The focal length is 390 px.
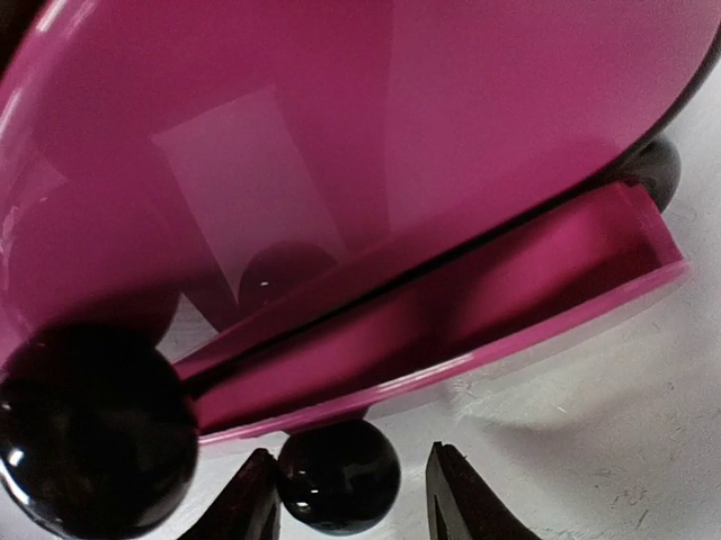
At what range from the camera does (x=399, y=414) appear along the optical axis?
0.116 metres

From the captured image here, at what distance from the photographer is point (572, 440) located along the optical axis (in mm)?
88

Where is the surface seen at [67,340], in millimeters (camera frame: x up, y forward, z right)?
(-13, 57, -52)

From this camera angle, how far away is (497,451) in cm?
9.8

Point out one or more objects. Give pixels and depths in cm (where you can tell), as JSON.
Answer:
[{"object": "small black knob", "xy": [339, 476], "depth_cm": 7.8}, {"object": "scuffed white table", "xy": [608, 451], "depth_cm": 8.2}, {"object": "glossy pink panel", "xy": [339, 125]}, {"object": "thinner pink slab", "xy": [484, 309]}, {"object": "bigger black knob", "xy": [96, 432]}]

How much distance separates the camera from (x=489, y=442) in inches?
3.93

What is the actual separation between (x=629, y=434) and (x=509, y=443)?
35 millimetres

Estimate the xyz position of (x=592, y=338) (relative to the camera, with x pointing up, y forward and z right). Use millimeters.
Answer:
(-19, 94, 67)

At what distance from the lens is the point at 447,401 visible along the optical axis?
110 millimetres

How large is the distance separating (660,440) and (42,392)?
0.461 ft

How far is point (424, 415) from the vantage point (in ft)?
0.367

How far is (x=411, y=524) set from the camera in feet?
0.334

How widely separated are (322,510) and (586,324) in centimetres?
8.5

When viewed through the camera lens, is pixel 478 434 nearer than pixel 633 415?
No

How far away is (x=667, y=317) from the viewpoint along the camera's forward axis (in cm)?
8.3

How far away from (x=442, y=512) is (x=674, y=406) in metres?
0.072
